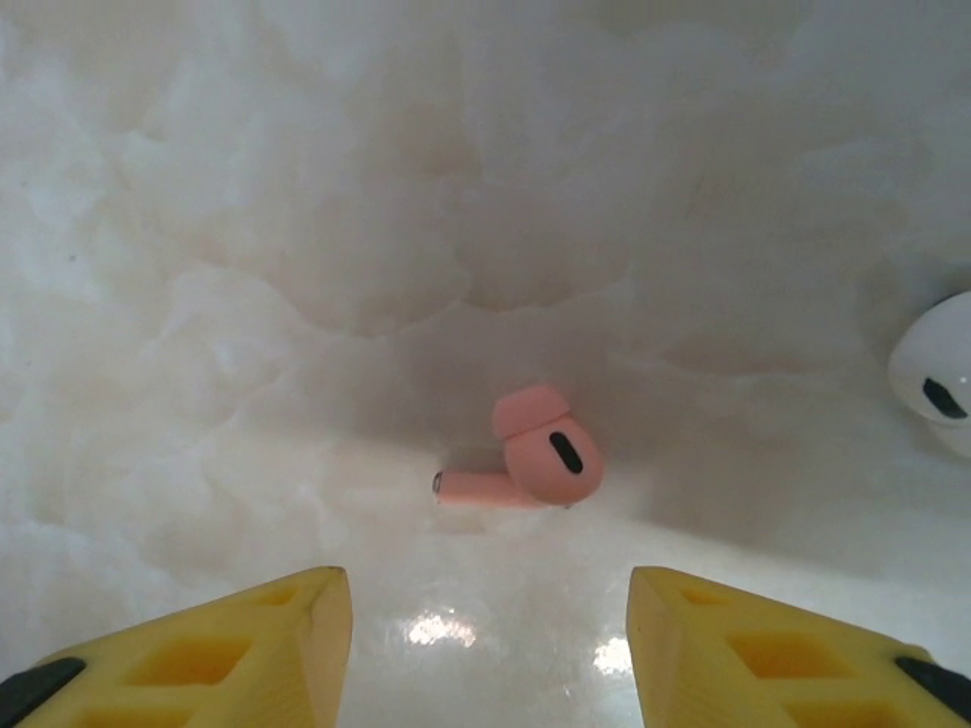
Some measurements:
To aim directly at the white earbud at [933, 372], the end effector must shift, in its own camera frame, up.
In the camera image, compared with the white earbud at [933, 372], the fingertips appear lower.
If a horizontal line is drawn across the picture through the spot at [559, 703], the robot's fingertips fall above it.
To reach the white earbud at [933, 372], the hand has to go right.
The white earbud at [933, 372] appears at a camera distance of 8.2 centimeters.
